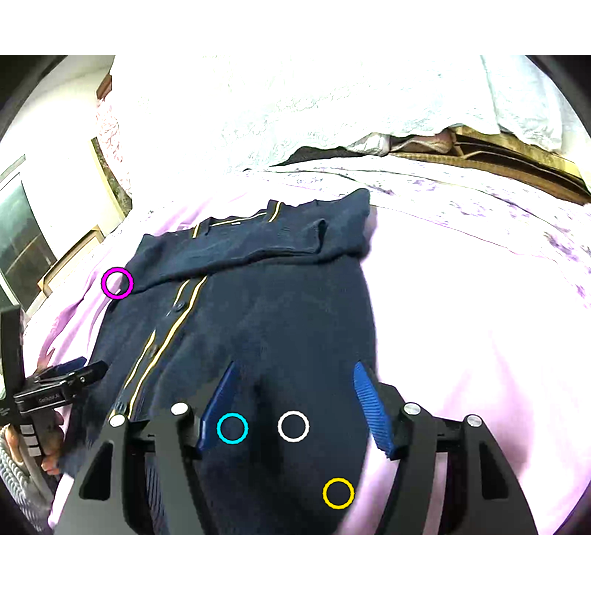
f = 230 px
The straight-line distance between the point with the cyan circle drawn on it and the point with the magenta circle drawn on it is 33.5 cm.
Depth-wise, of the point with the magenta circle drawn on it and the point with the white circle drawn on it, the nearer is the point with the white circle drawn on it.
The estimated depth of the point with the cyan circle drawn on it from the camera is 10.4 cm.
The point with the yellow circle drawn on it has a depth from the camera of 7.8 cm.
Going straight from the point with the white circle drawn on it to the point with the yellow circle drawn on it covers 4.2 cm.
